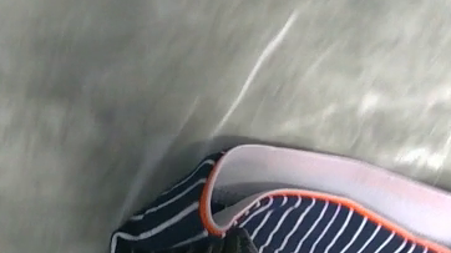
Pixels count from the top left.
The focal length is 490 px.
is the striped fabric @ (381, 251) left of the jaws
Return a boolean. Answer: false
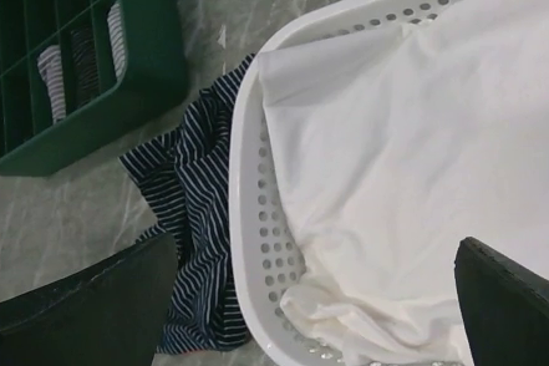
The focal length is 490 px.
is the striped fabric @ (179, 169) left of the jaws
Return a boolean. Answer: true
